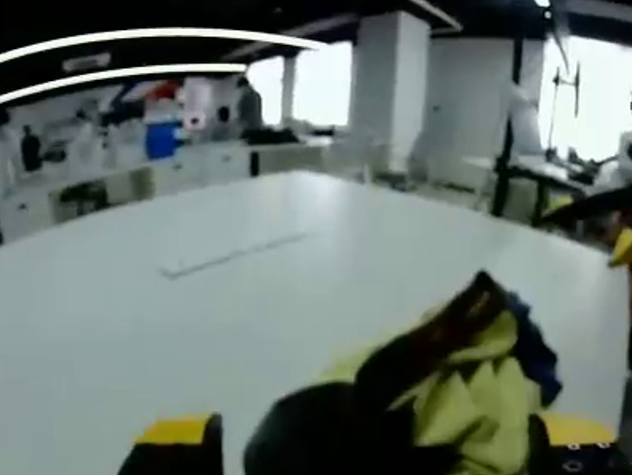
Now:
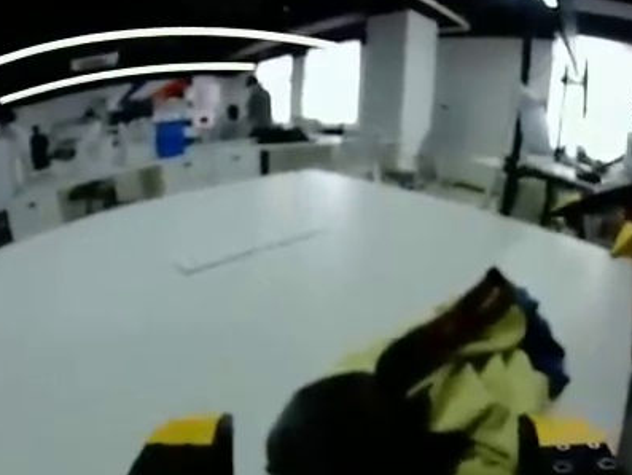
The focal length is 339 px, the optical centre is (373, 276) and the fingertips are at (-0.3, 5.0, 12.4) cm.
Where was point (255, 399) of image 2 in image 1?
[244, 400]
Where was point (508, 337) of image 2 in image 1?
[499, 343]
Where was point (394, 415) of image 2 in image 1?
[376, 428]
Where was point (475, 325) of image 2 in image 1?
[463, 332]
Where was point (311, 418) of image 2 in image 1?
[289, 431]
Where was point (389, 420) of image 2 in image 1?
[371, 433]
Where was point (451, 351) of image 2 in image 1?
[439, 359]
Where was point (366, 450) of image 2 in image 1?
[348, 464]
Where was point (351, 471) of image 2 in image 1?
out of view
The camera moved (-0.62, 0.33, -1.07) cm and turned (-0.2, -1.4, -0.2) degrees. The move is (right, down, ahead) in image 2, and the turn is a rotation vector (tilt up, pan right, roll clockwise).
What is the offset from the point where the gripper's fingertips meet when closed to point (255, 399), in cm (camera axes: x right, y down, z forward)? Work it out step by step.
Match in image 1: (244, 400)
Lens distortion: too large to triangulate
Depth by eye ≈ 26.5 cm
Right of the camera ≈ -10.1 cm
Down from the camera ≈ 10.6 cm
From the fingertips = (right, down, depth) - fingertips = (-10.1, 10.6, 26.5) - (-0.3, 5.0, 12.4) = (-9.8, 5.6, 14.1) cm
Would closing now pinch that exact spot? no
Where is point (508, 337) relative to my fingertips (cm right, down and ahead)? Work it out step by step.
Match in image 1: (499, 343)
Lens distortion: small
Without the rotation = (499, 343) rotated by (0.2, 1.4, 0.2) degrees = (508, 343)
Parallax in y = 343 - 337 = 6 px, too small to triangulate
Depth by eye ≈ 28.9 cm
Right of the camera ≈ 12.4 cm
Down from the camera ≈ 5.6 cm
From the fingertips = (right, down, depth) - fingertips = (12.4, 5.6, 28.9) - (-0.3, 5.0, 12.4) = (12.7, 0.6, 16.5) cm
Would closing now pinch that exact spot? no
